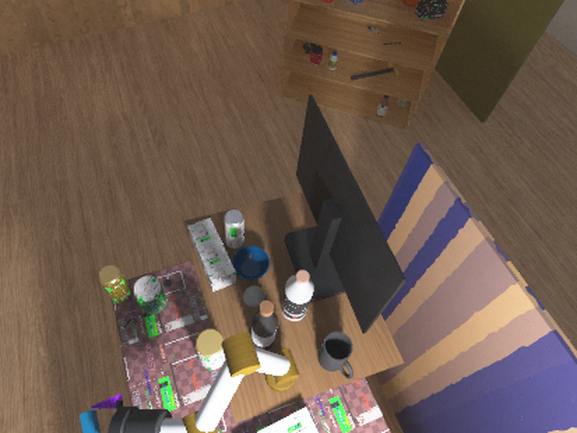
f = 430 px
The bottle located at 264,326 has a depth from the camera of 95 cm.
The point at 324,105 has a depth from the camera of 283 cm.
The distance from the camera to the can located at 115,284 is 102 cm.
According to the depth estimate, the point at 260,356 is 79 cm from the camera.
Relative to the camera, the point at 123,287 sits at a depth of 106 cm.
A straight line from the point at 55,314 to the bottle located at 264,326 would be 144 cm long.
